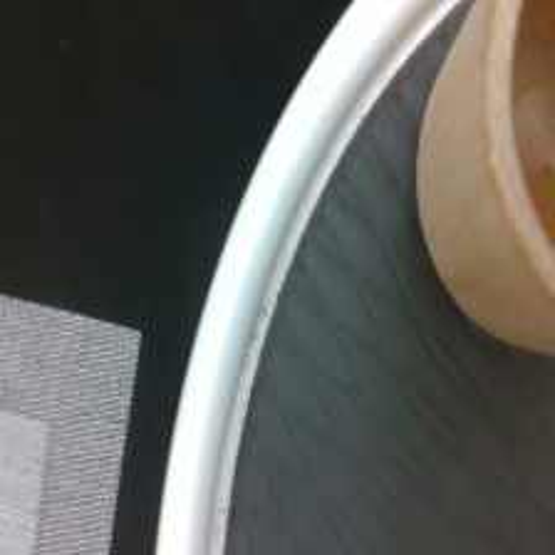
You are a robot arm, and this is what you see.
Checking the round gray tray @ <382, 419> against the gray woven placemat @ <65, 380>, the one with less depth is the round gray tray.
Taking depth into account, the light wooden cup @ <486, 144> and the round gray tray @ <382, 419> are 7.7 centimetres apart.
